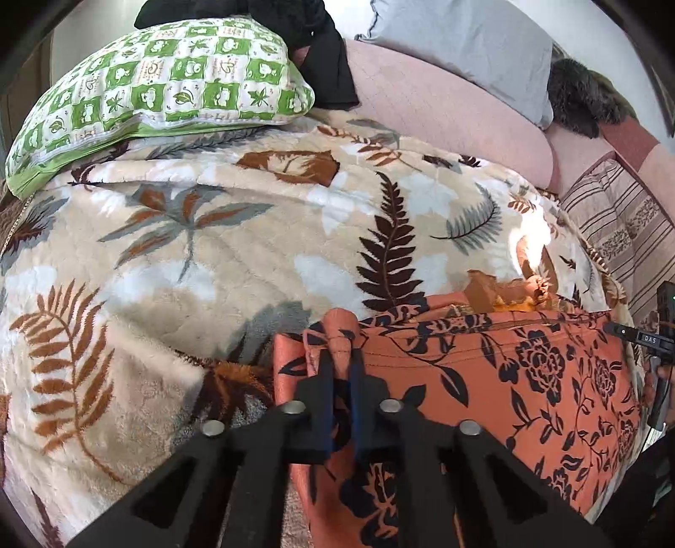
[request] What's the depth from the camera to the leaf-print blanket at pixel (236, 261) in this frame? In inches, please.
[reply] I'd say 7.4 inches.
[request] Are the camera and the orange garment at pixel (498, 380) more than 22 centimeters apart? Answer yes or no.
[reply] no
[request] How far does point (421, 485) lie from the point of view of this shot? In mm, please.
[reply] Point (421, 485) sits about 47 millimeters away.
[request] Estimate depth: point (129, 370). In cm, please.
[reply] Roughly 11.5 centimeters.
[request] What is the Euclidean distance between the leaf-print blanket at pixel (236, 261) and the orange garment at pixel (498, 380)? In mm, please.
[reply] That's roughly 212 millimeters.
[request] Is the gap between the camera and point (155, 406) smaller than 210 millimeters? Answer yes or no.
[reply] yes
